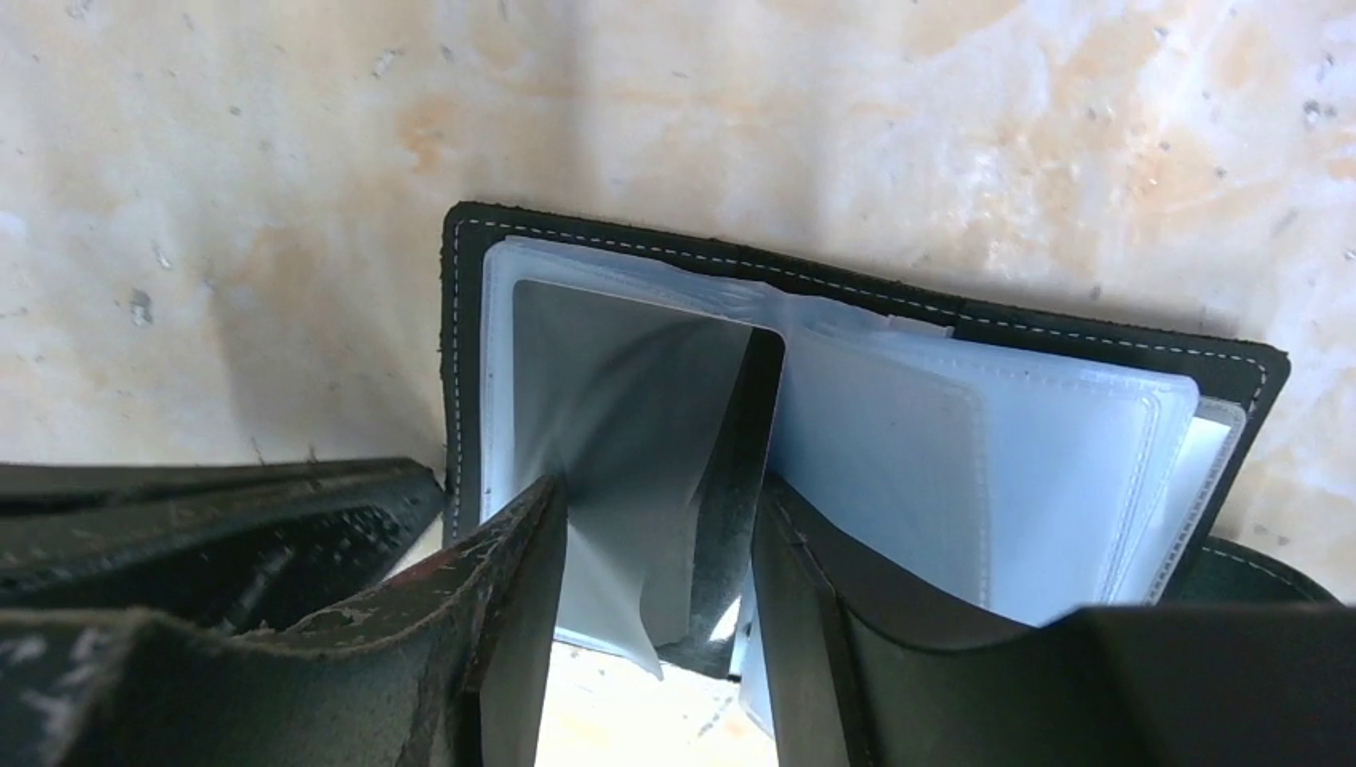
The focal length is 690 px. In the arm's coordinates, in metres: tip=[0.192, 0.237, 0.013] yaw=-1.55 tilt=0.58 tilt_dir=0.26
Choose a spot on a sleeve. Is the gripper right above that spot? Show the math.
Sleeve: pixel (632, 408)
Spot straight below the gripper: (660, 483)
Offset right in the picture ~ -0.006 m
Offset up in the picture ~ 0.017 m
Picture right, in the arm's axes = (cos(yaw), sin(yaw)) = (cos(-1.55), sin(-1.55)) = (0.021, -1.000)
Picture up, in the arm's axes = (-sin(yaw), cos(yaw)) = (1.000, 0.021)
Move = offset right * picture right + offset up * picture up = -0.006 * (0.021, -1.000) + 0.017 * (1.000, 0.021) = (0.017, 0.006) m
Goal = tip + move = (0.192, 0.237) + (0.017, 0.006) = (0.209, 0.243) m
Distance to move = sqrt(0.017**2 + 0.006**2) = 0.018 m
Lined up (within 0.02 m)? 0.018 < 0.02, so yes
